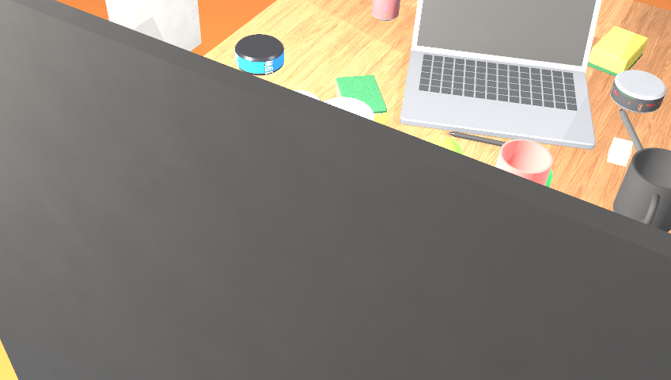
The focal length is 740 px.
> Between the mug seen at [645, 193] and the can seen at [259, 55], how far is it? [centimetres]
approx 65.0 cm
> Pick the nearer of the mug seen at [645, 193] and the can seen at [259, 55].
The mug is closer.
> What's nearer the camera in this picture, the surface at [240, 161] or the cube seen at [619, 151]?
The surface at [240, 161] is the nearer one.
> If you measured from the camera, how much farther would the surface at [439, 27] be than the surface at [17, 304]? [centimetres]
31.0 cm, approximately.
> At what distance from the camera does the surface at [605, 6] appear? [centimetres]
Approximately 151.2 cm.
